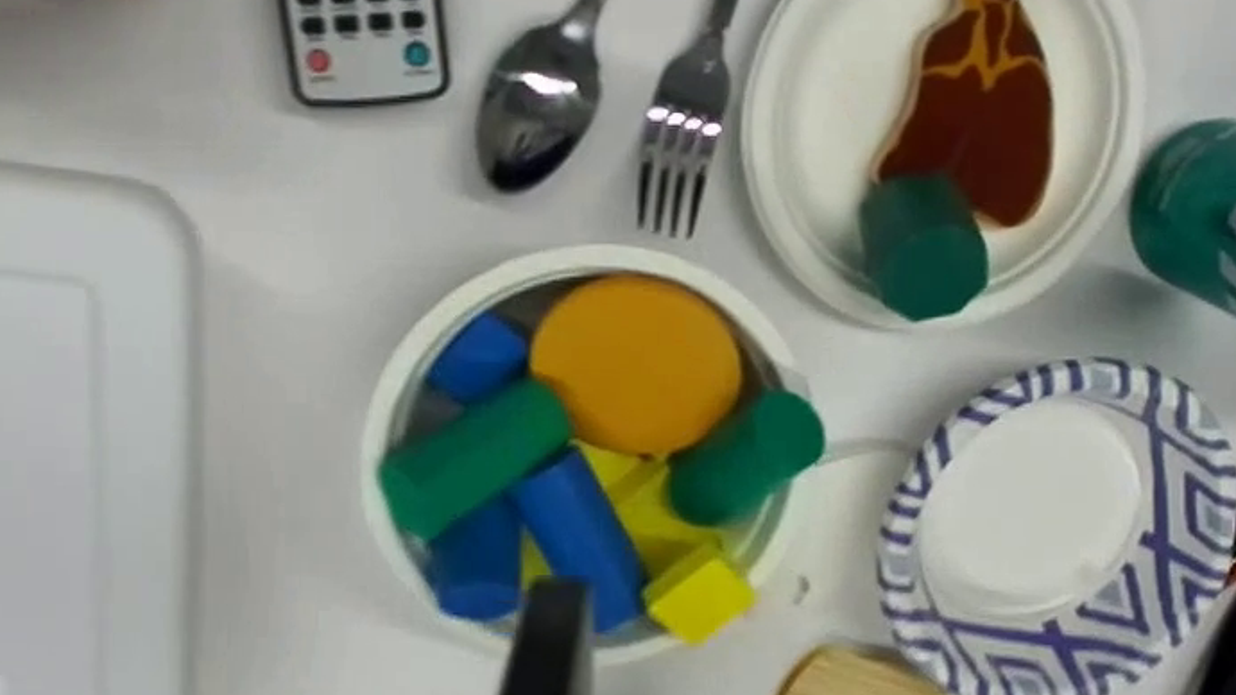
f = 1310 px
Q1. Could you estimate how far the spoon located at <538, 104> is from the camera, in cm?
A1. 43.2 centimetres

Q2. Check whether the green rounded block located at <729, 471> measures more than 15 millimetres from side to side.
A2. Yep

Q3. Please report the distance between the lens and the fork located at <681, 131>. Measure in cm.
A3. 45.7 centimetres

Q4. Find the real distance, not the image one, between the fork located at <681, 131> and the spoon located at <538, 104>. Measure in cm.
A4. 5.3 centimetres

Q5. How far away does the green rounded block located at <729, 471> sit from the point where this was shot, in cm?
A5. 44.4 centimetres

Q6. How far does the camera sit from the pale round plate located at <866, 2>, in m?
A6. 0.456 metres

